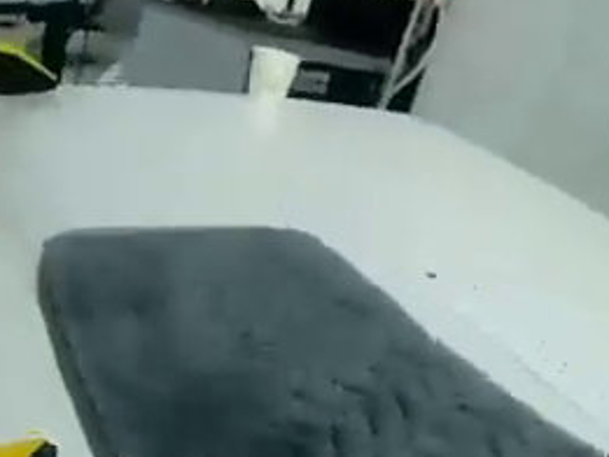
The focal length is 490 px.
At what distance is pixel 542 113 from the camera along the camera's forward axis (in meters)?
2.324

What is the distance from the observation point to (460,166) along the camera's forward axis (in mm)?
754

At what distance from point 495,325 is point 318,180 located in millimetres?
235

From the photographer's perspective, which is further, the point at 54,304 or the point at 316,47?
the point at 316,47

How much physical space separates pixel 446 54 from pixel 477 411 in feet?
8.795

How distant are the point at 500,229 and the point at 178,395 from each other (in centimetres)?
45.0

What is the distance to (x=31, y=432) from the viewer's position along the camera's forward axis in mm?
156

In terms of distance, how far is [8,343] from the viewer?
0.190 meters

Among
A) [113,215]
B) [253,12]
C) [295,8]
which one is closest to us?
[113,215]

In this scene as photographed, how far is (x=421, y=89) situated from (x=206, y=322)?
8.933ft

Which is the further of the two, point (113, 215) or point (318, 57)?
point (318, 57)

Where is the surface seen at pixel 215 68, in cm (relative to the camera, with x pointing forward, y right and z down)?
(232.3, -43.9, -78.8)

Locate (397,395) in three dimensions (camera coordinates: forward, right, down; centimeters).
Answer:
(20.0, 4.0, 7.1)

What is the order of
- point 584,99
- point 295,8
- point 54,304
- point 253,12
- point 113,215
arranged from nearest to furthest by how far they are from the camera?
point 54,304 → point 113,215 → point 584,99 → point 253,12 → point 295,8

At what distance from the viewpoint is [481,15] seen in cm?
239.1

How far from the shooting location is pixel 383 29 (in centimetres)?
334.8

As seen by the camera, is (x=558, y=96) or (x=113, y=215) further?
(x=558, y=96)

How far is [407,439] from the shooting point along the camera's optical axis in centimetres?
18.0

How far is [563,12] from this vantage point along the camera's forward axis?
2.121 meters

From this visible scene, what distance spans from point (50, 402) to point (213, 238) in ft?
0.432

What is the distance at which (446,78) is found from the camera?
2.595m

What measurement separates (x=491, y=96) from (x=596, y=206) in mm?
812

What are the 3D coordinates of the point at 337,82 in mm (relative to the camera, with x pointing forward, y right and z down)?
(2644, 179, -806)
